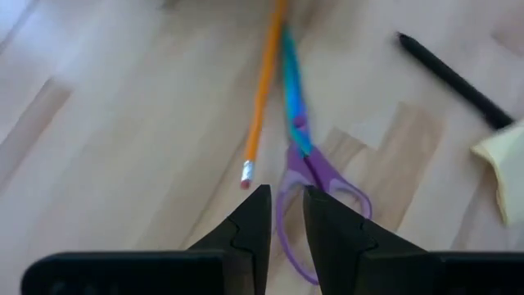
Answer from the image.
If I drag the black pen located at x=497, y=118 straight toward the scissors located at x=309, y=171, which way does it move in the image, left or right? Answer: Left
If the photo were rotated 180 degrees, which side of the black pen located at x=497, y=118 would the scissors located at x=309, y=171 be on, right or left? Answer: Right
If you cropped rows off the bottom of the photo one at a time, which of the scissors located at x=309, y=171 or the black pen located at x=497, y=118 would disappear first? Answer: The scissors
